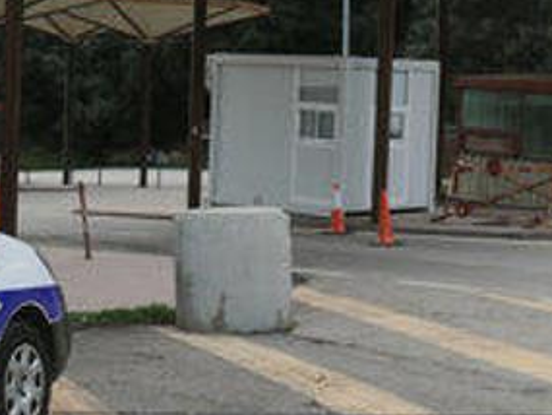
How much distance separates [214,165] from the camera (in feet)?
82.7

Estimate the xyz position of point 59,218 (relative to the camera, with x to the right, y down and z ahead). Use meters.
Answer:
(-3.89, 0.20, 25.07)

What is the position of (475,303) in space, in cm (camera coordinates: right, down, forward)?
(189, 91, 1390)

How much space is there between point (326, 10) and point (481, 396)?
54693mm

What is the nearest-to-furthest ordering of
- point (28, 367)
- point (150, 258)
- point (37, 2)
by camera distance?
point (28, 367) → point (150, 258) → point (37, 2)

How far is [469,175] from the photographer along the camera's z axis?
27.4m

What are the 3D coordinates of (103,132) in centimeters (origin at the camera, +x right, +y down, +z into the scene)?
(-779, -336, 6331)

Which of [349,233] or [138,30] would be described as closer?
[349,233]

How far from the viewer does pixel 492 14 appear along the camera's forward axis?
5669cm

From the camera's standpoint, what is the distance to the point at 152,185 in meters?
40.6

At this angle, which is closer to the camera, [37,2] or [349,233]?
[349,233]

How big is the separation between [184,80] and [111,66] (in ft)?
13.1

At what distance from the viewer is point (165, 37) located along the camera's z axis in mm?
40281

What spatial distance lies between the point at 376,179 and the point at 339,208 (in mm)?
792

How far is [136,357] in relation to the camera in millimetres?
10063

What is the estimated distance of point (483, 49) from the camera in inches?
2219

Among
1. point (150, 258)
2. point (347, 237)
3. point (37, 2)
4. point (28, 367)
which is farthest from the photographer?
point (37, 2)

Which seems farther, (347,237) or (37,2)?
(37,2)

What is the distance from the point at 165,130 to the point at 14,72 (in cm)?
4755

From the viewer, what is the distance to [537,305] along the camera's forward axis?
1397 centimetres

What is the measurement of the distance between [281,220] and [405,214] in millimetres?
15437

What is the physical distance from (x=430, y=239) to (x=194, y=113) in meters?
6.03

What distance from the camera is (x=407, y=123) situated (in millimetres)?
25594
